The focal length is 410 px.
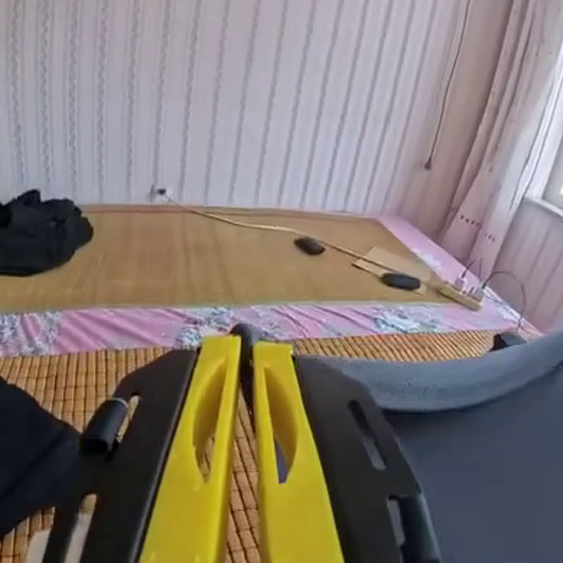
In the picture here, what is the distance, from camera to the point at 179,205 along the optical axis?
7.435ft

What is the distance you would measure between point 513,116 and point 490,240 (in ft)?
2.89

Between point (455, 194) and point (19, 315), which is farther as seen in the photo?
point (455, 194)

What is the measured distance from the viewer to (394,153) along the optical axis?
101.86 inches

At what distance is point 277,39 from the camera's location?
6.546 feet

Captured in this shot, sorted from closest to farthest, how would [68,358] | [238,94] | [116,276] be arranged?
[68,358]
[116,276]
[238,94]

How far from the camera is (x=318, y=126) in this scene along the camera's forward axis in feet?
7.64

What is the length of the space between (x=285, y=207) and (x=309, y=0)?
4.018 feet

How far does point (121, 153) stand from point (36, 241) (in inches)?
29.42

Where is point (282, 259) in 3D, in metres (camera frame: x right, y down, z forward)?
(0.004, -0.106, 1.924)

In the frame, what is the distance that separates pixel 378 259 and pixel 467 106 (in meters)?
1.39

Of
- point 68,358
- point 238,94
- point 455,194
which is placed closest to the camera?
point 68,358

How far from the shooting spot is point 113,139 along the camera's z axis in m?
1.98

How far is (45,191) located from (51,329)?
1.15m

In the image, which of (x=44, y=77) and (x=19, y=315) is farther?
(x=44, y=77)

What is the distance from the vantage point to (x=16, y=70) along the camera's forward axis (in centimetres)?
161.7

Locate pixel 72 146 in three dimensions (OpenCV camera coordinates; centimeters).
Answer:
(-107.5, -73.6, 191.8)

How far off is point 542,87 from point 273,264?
212.8 cm

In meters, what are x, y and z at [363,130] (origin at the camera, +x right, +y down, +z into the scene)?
(0.507, -0.939, 2.434)

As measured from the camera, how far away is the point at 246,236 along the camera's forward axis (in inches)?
81.36

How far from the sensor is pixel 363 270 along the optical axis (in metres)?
1.99

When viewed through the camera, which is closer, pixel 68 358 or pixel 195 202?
pixel 68 358

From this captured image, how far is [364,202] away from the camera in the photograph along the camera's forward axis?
8.879 ft
